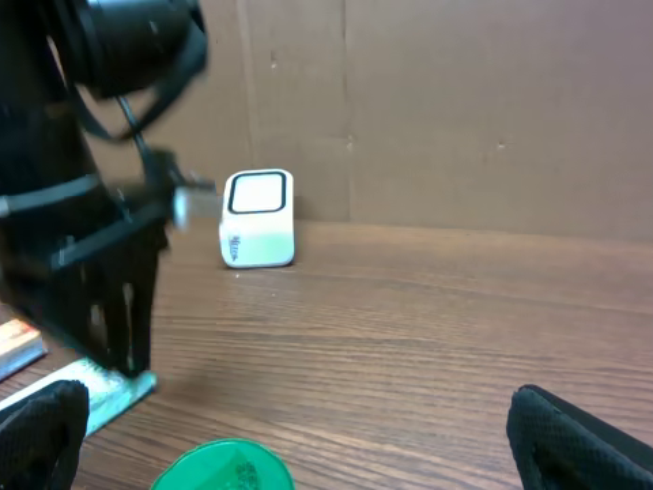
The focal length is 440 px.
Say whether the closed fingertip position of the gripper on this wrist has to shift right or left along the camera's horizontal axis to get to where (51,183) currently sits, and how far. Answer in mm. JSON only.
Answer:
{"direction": "left", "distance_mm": 114}

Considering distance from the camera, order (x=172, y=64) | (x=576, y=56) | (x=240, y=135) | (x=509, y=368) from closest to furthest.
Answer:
(x=172, y=64), (x=509, y=368), (x=576, y=56), (x=240, y=135)

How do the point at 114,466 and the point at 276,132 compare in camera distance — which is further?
the point at 276,132

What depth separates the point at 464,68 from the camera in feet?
1.740

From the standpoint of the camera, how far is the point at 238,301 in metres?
0.472

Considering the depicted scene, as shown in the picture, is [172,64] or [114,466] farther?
[114,466]

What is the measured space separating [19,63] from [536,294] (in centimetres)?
46.4

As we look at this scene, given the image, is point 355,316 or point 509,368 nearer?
point 509,368

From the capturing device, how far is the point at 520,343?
394mm

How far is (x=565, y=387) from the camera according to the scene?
1.135 feet

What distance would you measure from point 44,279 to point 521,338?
0.371 metres

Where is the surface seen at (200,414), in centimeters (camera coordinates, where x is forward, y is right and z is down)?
(33.1, -9.6, 12.9)

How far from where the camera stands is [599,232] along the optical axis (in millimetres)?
571

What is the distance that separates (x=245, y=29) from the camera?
57.8 centimetres

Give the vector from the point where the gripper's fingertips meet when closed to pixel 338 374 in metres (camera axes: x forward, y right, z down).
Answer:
(0.270, 0.015, 0.072)

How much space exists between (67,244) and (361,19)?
469 millimetres

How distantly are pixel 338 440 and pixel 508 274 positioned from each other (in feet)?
0.959

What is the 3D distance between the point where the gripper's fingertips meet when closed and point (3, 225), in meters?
0.165

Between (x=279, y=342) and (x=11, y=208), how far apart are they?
0.875 ft

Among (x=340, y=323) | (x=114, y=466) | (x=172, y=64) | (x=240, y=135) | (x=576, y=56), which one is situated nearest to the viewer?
(x=172, y=64)

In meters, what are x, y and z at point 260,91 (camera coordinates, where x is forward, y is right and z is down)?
(0.610, -0.093, -0.214)

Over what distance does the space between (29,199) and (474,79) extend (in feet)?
1.630

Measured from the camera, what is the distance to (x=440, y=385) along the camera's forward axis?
351 mm

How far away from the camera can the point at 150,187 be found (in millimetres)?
230

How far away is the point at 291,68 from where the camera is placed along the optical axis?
58.5cm

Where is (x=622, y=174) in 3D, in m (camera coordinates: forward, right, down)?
(0.536, 0.347, -0.082)

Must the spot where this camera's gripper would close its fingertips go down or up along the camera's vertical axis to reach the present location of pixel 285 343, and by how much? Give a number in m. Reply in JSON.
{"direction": "down", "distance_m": 0.056}
